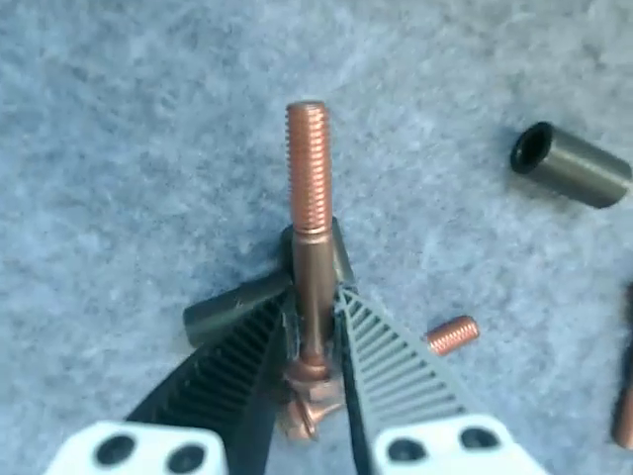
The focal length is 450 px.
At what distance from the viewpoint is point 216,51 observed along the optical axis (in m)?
0.13

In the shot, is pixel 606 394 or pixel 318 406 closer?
pixel 318 406

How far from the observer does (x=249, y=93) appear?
131mm

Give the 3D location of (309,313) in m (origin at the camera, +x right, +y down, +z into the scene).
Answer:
(-0.002, 0.020, 0.118)

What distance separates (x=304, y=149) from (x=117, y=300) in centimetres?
7.4

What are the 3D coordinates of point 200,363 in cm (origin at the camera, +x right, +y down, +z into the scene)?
(-2.6, 2.8, 9.9)

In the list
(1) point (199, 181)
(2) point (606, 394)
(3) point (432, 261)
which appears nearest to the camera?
(1) point (199, 181)

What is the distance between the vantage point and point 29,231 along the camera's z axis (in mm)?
125

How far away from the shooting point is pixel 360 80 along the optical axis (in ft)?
0.45

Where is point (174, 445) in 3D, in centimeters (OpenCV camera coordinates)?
(-2.3, 3.4, 7.3)

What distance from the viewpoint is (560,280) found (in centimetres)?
16.6

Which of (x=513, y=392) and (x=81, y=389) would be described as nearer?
(x=81, y=389)

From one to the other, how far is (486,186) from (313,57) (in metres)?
0.07

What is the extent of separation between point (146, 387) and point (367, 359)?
79 mm

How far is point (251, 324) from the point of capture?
4.49 inches

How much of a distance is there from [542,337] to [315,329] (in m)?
0.10

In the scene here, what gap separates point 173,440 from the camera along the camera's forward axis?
74 millimetres

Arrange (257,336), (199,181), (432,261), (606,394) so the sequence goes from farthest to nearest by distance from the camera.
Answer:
(606,394) > (432,261) > (199,181) > (257,336)

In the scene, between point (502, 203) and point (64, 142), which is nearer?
point (64, 142)

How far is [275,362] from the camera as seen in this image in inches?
4.30

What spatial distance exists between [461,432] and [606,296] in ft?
0.42

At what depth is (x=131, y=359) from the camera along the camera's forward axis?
0.14 m

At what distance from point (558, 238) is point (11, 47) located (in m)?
0.18
